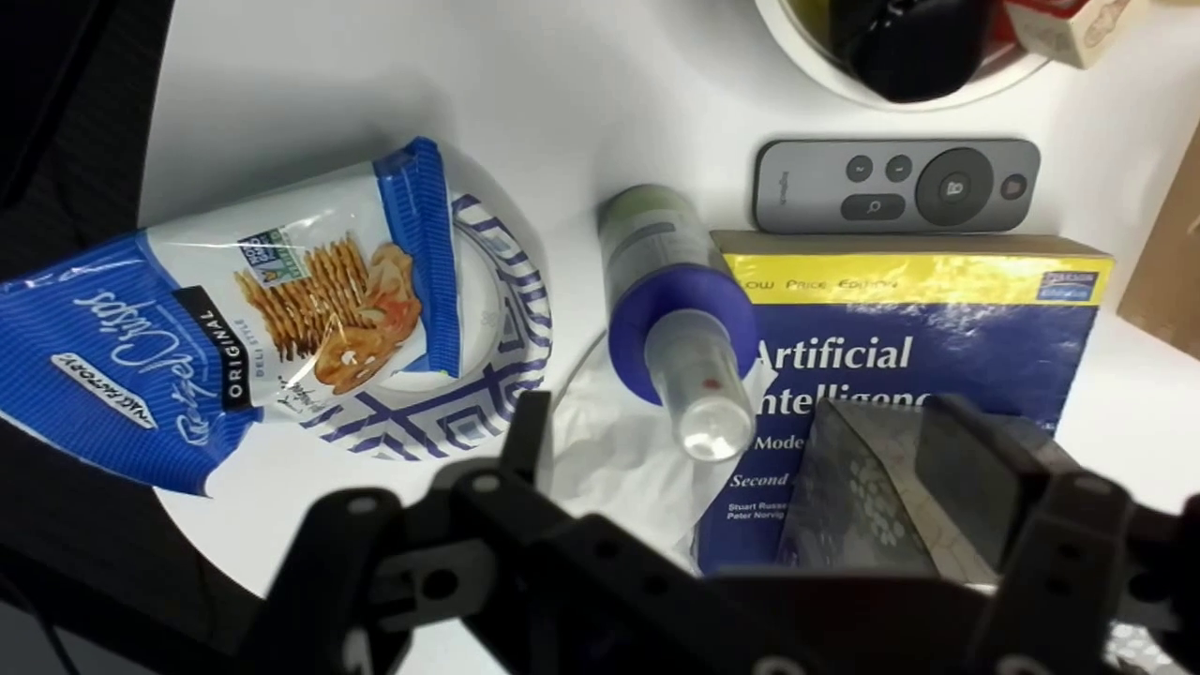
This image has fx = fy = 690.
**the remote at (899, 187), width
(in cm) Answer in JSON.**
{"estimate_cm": 4.5}

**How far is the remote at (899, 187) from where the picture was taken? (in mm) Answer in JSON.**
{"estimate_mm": 335}

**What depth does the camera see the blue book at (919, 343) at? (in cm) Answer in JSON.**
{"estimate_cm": 33.2}

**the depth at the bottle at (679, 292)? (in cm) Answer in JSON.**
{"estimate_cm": 21.6}

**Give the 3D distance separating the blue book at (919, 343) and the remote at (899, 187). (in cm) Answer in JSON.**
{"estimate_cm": 7.7}

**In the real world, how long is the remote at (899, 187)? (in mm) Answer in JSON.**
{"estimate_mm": 139}

